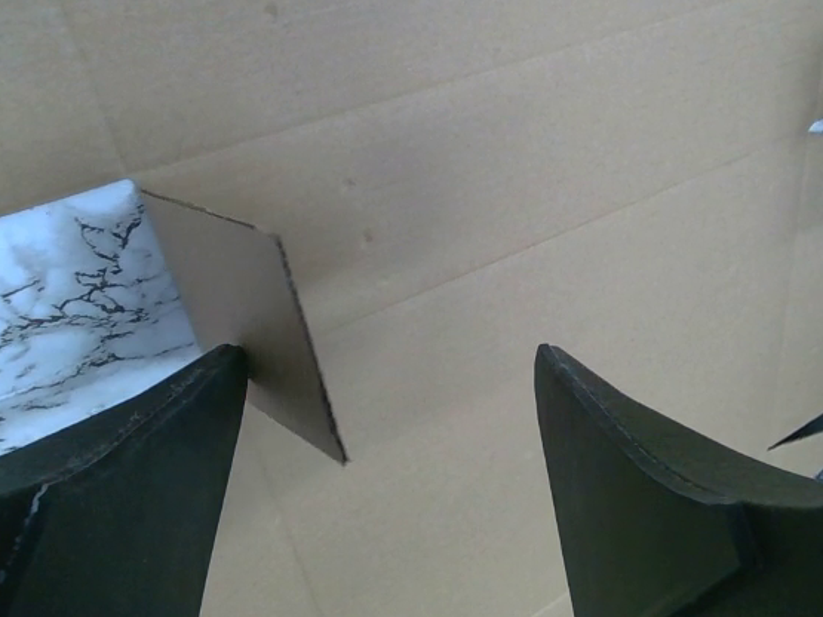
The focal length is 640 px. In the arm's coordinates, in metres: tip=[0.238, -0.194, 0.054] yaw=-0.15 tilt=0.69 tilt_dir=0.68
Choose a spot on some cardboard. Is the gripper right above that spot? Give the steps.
Cardboard: at (498, 103)
Going straight down, the gripper lands at: (322, 296)
Error right in the picture ≈ 0.057 m
Error up in the picture ≈ 0.050 m
Picture right, in the arm's axes = (cos(yaw), sin(yaw)) = (cos(-0.15), sin(-0.15)) = (0.989, -0.149)
Picture up, in the arm's axes = (-sin(yaw), cos(yaw)) = (0.149, 0.989)
Move = error right * picture right + error up * picture up = 0.057 * (0.989, -0.149) + 0.050 * (0.149, 0.989) = (0.064, 0.041) m
Goal = tip + move = (0.238, -0.194) + (0.064, 0.041) = (0.302, -0.153) m
Distance to move = sqrt(0.064^2 + 0.041^2) = 0.076 m
Lined up (within 0.02 m)? 0.076 >= 0.02, so no
